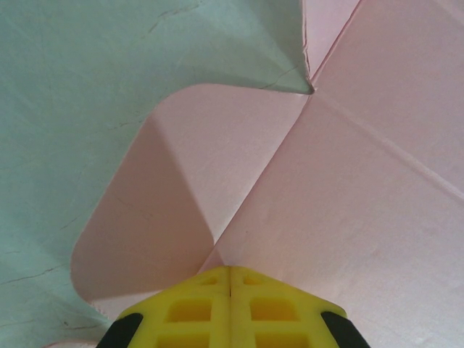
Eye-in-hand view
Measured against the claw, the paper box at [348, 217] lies right.
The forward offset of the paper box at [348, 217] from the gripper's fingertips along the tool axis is 1 cm.
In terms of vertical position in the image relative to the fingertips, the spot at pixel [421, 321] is further down.
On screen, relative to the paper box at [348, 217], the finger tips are lower.
